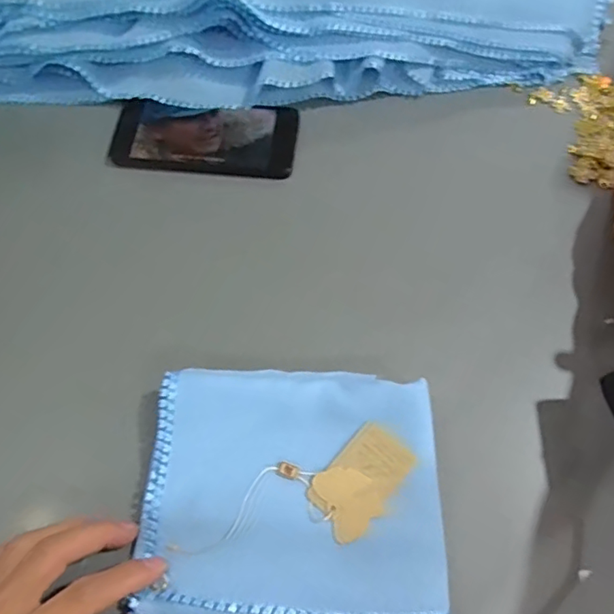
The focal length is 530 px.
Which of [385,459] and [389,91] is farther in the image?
[389,91]

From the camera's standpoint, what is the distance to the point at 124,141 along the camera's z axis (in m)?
0.48

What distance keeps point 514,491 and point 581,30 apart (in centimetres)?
43.8

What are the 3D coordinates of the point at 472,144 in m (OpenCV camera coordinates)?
(0.157, -0.154, 0.500)

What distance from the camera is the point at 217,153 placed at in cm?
47.4

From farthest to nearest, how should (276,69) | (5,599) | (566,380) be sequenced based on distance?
1. (276,69)
2. (566,380)
3. (5,599)

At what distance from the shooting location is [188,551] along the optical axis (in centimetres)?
32.7

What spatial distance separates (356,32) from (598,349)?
33.6 centimetres

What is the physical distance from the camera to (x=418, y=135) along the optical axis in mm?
503

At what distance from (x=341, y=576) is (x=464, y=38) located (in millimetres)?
461

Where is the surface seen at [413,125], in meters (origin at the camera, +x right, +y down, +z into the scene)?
(0.102, -0.174, 0.506)

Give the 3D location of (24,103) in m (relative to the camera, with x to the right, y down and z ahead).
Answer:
(-0.275, -0.198, 0.514)

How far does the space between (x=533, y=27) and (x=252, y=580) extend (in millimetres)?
520

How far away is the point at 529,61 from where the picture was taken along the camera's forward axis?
507 mm

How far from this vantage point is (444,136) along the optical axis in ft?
1.65

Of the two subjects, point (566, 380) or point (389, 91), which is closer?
point (566, 380)

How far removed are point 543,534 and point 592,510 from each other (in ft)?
0.13

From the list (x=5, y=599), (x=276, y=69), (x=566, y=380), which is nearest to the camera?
(x=5, y=599)

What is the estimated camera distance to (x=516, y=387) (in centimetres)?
39.0

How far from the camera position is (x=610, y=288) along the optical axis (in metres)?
0.42

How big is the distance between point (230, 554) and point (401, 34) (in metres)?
0.45

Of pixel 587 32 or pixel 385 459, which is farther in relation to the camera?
pixel 587 32

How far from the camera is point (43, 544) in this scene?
313mm
